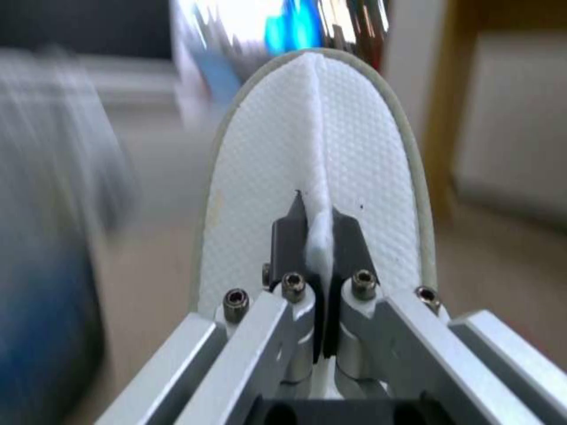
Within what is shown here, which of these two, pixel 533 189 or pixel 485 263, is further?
pixel 533 189

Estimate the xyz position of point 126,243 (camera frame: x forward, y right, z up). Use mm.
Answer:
(1050, -586, -88)

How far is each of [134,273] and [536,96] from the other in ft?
5.587

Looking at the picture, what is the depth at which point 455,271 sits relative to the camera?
0.979 m

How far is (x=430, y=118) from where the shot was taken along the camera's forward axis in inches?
38.53

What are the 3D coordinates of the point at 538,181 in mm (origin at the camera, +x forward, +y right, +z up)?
(1256, 1129, 101)

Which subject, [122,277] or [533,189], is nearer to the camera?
[122,277]

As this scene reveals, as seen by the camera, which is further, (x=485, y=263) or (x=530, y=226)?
(x=530, y=226)

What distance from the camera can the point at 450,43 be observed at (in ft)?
3.015

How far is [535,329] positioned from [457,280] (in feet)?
0.725

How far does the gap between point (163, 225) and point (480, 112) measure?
1551mm

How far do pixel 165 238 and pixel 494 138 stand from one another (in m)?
1.540

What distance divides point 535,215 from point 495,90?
470 millimetres

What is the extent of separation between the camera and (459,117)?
1056 millimetres

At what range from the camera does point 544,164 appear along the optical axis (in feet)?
4.062

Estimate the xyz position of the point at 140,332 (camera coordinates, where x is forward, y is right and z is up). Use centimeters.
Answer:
(67.5, -34.3, -21.5)

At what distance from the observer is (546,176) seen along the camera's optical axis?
1.235m

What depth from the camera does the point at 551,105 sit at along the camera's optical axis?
121.0cm

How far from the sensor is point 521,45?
103.6 cm

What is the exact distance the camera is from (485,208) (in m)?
1.422

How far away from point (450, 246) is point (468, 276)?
20.8cm
